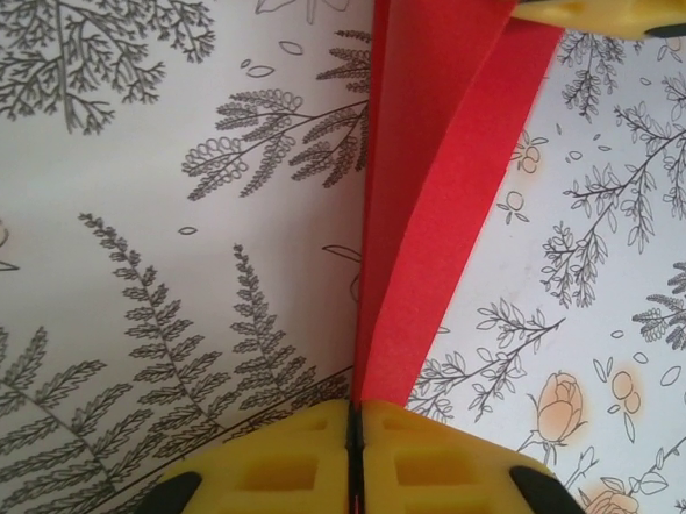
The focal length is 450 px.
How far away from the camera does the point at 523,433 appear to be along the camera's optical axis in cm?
11.6

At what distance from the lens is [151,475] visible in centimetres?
8.2

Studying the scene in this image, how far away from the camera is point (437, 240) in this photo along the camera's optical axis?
4.28 inches

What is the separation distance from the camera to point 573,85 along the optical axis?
142mm

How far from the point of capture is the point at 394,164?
8.1 centimetres

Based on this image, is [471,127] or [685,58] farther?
[685,58]

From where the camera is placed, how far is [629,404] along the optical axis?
133 millimetres

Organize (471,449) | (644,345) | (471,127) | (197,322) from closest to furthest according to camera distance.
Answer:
(471,449), (197,322), (471,127), (644,345)

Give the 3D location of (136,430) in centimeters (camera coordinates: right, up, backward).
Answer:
(-3.8, -3.2, -8.2)

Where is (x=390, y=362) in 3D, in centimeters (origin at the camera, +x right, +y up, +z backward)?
(1.0, -2.3, -10.0)

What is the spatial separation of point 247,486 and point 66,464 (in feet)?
0.12

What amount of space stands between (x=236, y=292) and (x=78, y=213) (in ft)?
0.11

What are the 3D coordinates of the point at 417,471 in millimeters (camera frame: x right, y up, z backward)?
(12, -34, -72)

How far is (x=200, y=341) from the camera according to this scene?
89 millimetres

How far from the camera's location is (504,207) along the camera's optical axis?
0.12 m

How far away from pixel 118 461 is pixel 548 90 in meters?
0.15

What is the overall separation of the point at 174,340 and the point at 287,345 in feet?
0.07

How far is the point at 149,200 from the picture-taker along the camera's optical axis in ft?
0.29

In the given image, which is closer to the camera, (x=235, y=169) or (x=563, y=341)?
(x=235, y=169)

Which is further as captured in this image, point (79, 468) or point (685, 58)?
point (685, 58)

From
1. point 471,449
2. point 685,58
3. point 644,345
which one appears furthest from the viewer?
point 685,58
